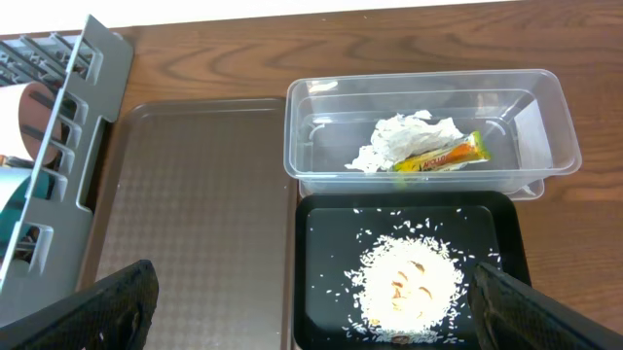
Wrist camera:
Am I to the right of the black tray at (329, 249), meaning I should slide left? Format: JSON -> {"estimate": false}
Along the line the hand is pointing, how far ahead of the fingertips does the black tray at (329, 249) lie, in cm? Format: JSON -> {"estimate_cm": 27.0}
